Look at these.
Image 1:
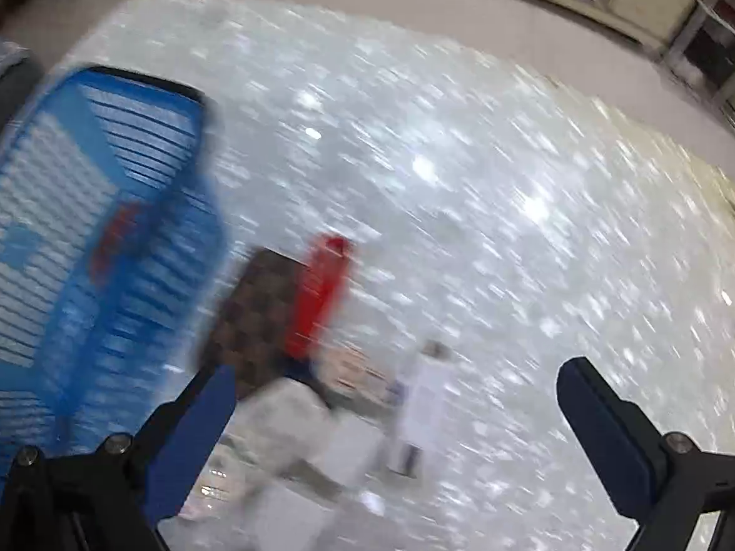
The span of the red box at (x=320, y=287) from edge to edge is 3 centimetres.
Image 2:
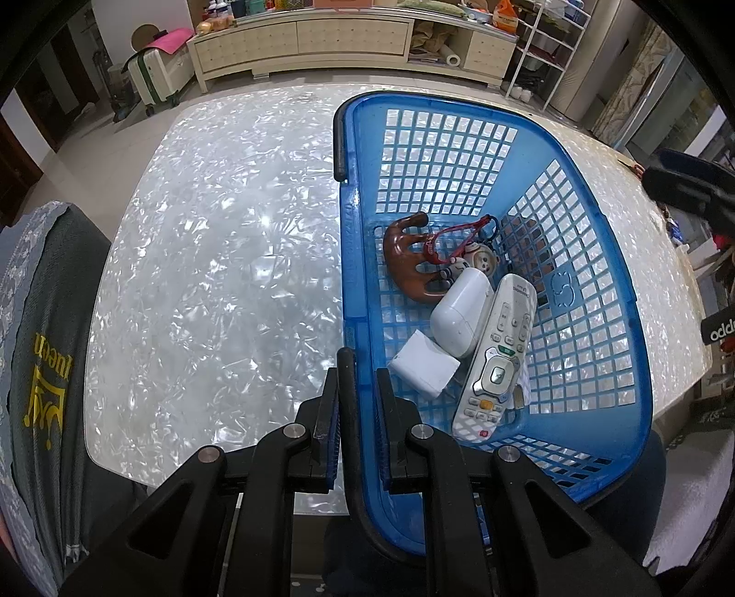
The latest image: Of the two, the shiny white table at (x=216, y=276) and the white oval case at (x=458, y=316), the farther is the shiny white table.
